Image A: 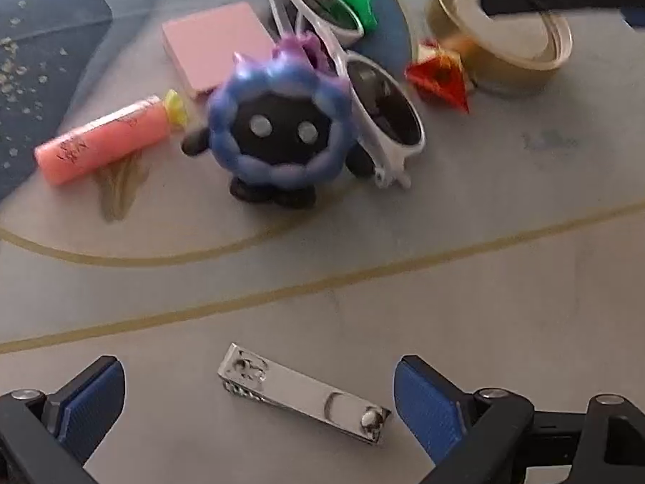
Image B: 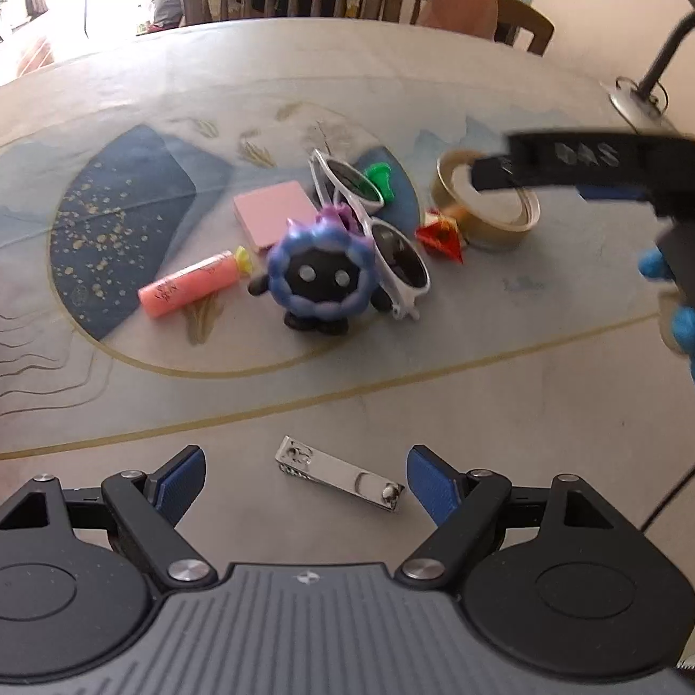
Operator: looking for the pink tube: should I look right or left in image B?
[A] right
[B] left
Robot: B
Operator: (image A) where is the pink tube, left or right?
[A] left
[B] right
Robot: A
